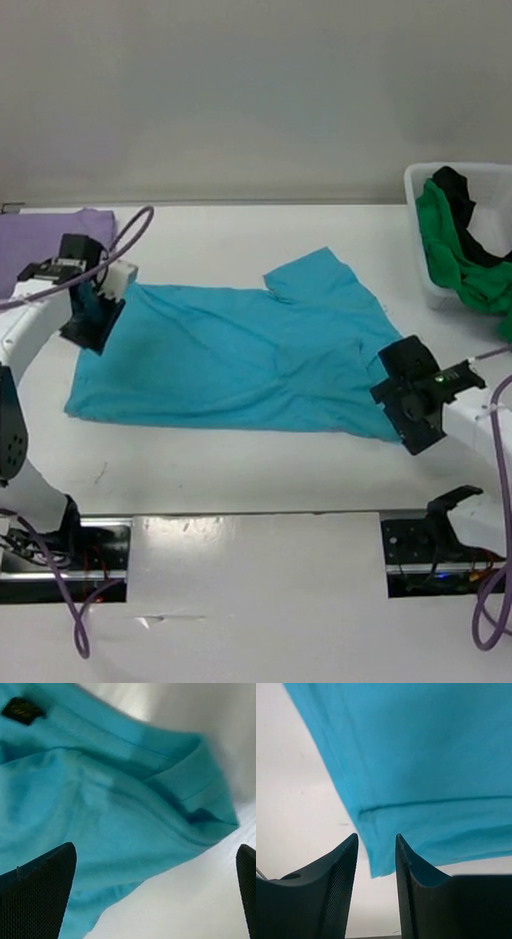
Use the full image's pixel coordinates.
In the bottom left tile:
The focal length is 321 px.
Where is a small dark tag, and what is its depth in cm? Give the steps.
Pixel: (22, 708)
Endpoints: (19, 722), (29, 698)
Size in pixels = sqrt((29 - 19)**2 + (722 - 698)**2) = 26 px
Actual size ~ 1.3 cm
Distance = focal length * actual size / size in pixels = 321 * 1.3 / 26 = 16.1 cm
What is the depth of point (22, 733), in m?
0.172
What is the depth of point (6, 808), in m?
0.188
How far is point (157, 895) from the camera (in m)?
0.209
